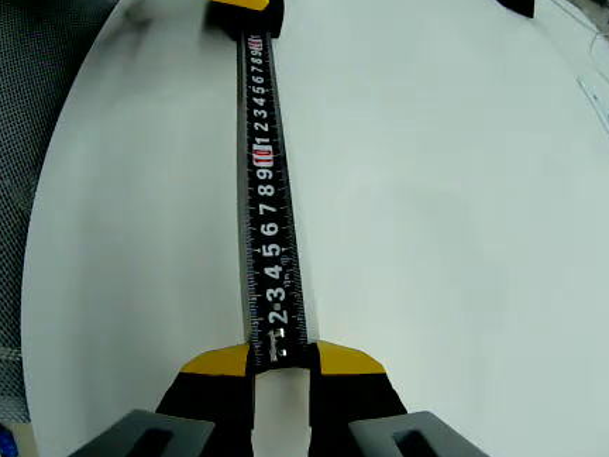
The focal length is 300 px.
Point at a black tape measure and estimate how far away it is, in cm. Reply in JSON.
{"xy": [269, 233], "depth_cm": 12.7}
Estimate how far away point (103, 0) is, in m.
0.26
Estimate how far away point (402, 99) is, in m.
0.18
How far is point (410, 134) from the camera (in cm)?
17.2
